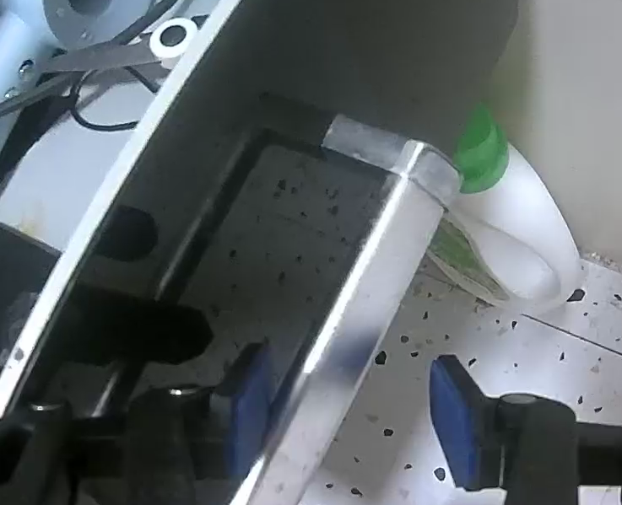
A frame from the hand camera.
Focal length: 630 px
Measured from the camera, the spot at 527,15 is thirty-three centimetres away.
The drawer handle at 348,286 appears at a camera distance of fourteen centimetres.
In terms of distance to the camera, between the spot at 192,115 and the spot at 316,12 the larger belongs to the spot at 316,12.
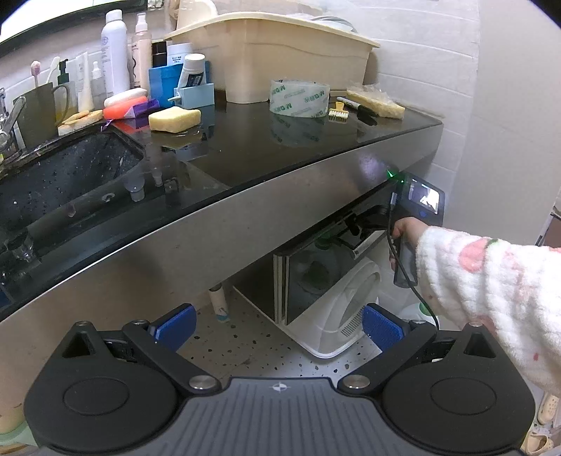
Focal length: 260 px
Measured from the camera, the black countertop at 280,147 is twenty-two centimetres away.
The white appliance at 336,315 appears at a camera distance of sixty-six centimetres.
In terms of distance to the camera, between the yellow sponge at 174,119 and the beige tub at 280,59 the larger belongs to the beige tub.
